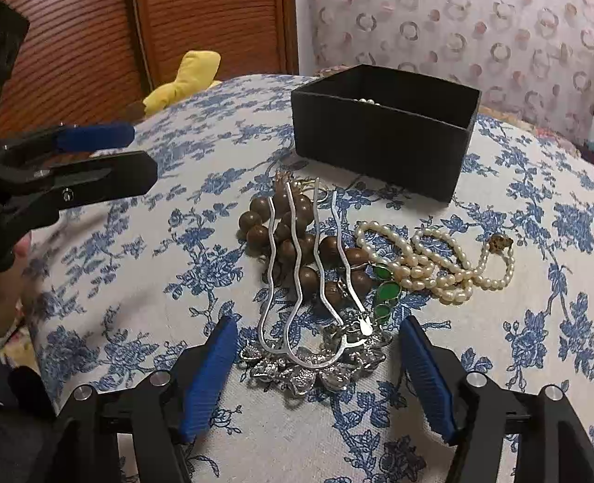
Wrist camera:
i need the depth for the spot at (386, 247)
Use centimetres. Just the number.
15.7

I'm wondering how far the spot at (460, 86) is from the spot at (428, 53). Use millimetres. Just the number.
1914

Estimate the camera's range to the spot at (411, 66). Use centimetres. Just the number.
166.9

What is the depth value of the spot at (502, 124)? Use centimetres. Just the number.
27.8

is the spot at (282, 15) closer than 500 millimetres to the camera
No

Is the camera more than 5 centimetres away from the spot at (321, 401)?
Yes

